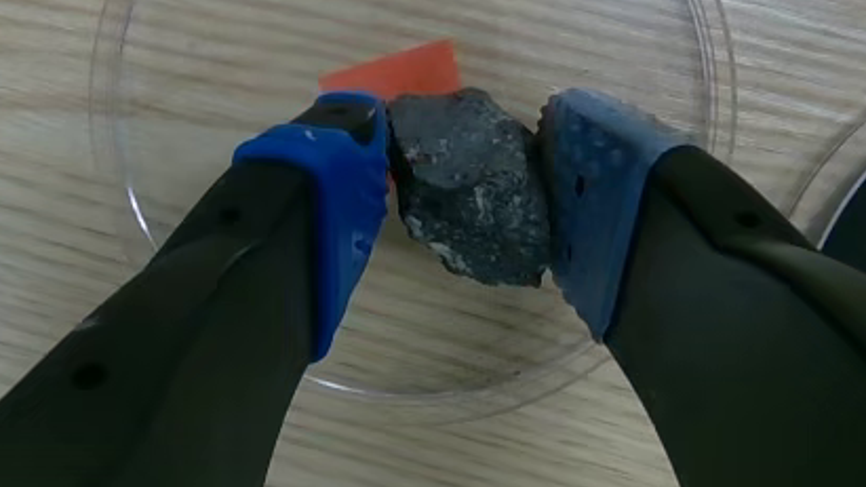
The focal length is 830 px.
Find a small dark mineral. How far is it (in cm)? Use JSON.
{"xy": [462, 157], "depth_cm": 13.6}
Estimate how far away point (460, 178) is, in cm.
13.3
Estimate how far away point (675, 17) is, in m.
0.132
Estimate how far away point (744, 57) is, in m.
0.132
